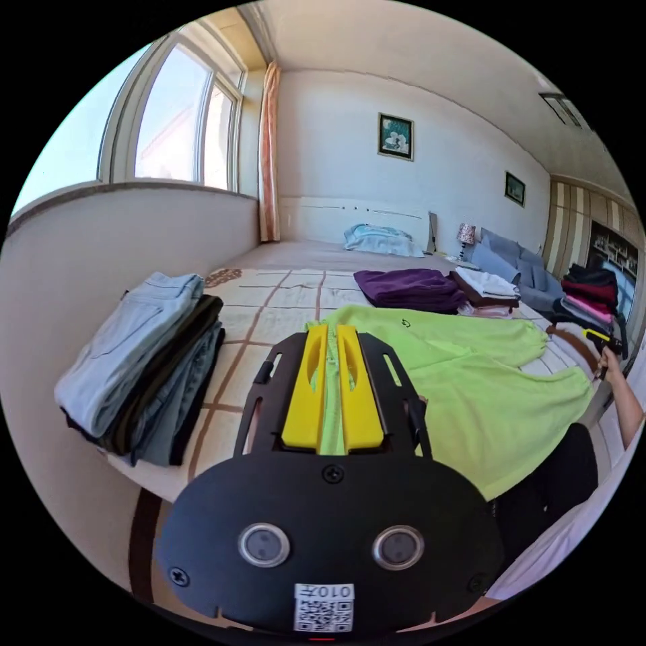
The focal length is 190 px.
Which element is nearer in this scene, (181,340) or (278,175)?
(181,340)

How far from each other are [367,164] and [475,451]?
2.783m

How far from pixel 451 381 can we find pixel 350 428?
15.75 inches

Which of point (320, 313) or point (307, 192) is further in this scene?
point (307, 192)

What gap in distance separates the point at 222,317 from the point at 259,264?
75.8 cm

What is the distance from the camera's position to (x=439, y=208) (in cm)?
201.4

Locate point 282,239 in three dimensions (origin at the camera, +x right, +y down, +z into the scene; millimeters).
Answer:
(-553, -1150, 2215)

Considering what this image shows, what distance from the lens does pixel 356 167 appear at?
182.4 cm

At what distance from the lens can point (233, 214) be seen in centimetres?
129.3

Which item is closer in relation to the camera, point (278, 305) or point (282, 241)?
point (278, 305)

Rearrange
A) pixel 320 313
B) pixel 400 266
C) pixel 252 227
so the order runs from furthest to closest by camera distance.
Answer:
pixel 252 227
pixel 400 266
pixel 320 313

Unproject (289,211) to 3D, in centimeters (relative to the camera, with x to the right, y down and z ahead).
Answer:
(-45.1, -147.9, 208.0)

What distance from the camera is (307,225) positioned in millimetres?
2161

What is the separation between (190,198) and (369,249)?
5.354 feet

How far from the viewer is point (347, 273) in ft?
3.442

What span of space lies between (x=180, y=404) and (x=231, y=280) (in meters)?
0.790

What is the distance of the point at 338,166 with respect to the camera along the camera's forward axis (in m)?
1.819

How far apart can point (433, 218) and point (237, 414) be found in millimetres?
2955

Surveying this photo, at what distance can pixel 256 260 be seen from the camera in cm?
130.8

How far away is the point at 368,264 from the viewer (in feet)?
4.305

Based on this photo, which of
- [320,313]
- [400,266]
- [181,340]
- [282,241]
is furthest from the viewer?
[282,241]

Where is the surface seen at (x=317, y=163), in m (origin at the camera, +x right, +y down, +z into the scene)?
(-0.094, -2.053, 1.792)

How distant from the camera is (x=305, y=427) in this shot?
66 millimetres
